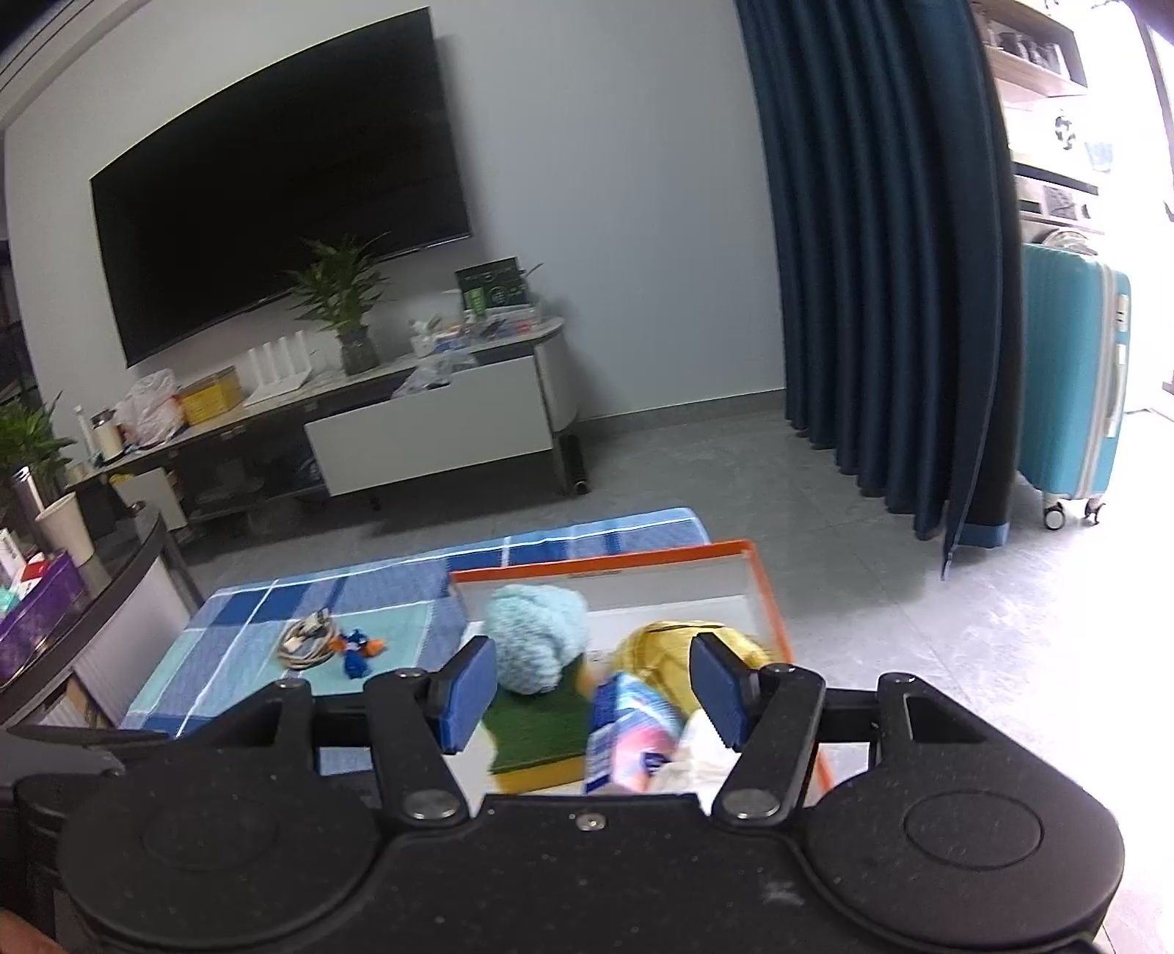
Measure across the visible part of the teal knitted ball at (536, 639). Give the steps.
Real span ≈ 6.0 cm
Opposite edges: (536, 585), (536, 693)
Span in pixels = 693 − 585 = 108 px
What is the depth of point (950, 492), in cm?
86.7
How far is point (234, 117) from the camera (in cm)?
108.1
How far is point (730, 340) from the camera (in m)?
1.645
